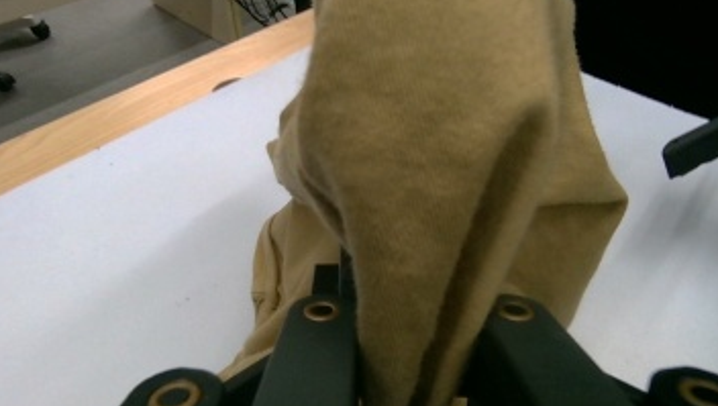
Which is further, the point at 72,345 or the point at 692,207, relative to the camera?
the point at 692,207

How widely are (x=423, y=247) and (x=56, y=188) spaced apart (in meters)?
0.355

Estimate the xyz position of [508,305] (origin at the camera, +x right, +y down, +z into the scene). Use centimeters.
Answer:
(2.7, 1.8, 8.0)

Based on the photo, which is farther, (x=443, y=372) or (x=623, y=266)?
(x=623, y=266)

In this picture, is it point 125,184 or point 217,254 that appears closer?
point 217,254

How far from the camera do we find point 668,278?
0.949 feet

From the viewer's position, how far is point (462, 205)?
6.2 centimetres

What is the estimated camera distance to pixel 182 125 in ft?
1.250

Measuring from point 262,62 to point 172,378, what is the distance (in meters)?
0.463

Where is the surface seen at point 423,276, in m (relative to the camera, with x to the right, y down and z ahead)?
(0.009, 0.011, 0.065)

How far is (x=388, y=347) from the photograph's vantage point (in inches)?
2.70

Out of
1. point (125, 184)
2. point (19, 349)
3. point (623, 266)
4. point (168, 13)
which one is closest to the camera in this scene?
point (19, 349)

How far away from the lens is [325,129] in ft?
0.206

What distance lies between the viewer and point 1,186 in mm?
351

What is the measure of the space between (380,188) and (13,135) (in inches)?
62.88

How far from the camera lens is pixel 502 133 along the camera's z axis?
0.195ft

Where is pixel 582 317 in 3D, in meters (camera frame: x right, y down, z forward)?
(0.135, 0.069, 0.268)

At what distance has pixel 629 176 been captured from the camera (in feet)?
1.162

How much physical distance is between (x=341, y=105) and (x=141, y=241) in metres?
0.278

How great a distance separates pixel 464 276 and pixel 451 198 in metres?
0.014

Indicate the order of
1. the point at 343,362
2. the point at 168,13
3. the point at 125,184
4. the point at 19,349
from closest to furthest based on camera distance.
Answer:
the point at 343,362, the point at 19,349, the point at 125,184, the point at 168,13

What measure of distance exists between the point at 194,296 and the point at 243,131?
161 millimetres

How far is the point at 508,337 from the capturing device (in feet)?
0.229
